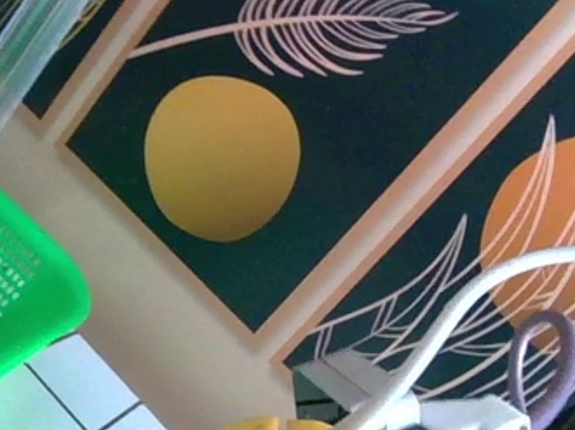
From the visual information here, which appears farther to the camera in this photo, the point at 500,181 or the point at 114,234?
the point at 114,234

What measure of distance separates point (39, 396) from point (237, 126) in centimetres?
32.8

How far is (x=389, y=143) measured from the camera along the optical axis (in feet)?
2.239

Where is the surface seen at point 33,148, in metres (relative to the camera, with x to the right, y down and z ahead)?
(-0.298, -0.078, 0.797)

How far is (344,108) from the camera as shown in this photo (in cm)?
69.2

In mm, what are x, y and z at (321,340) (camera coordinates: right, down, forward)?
(35, 130, 723)

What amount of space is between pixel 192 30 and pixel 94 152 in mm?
178

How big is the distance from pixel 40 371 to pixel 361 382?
0.489 m

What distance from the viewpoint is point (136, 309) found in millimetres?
774

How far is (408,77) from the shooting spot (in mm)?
670

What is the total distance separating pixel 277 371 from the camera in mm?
735

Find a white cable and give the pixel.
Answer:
(460, 302)

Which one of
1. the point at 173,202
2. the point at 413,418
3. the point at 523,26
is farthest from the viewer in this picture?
the point at 173,202

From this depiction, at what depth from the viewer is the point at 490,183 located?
65.9cm

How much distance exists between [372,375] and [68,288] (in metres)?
0.430

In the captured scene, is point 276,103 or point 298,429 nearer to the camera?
point 298,429

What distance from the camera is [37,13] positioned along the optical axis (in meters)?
0.748

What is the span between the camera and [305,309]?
28.44 inches
